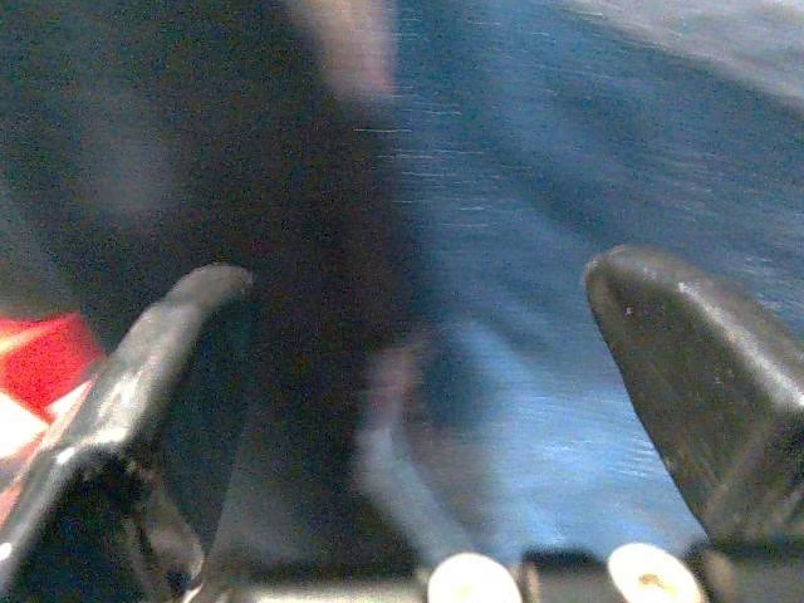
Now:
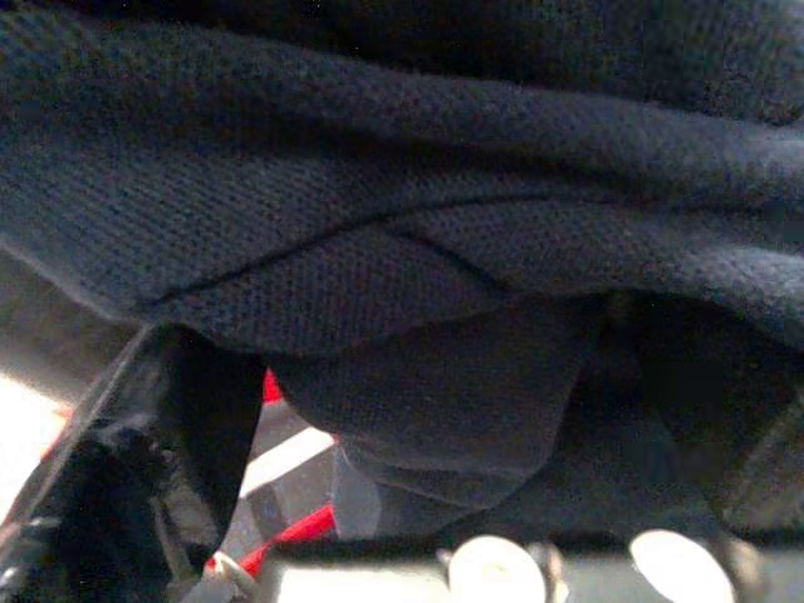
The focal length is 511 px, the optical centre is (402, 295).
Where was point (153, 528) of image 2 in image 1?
on the gripper
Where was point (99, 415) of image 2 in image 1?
on the gripper
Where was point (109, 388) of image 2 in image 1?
on the gripper
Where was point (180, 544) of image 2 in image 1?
on the gripper
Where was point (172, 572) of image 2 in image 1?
on the gripper
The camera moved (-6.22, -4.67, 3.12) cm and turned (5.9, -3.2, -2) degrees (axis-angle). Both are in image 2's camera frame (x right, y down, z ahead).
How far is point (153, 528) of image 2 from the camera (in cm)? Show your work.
In image 1: it moves with the camera, so can't triangulate
Estimated depth ≈ 5.9 cm
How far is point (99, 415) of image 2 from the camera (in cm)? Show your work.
In image 1: it moves with the camera, so can't triangulate
Estimated depth ≈ 5.5 cm
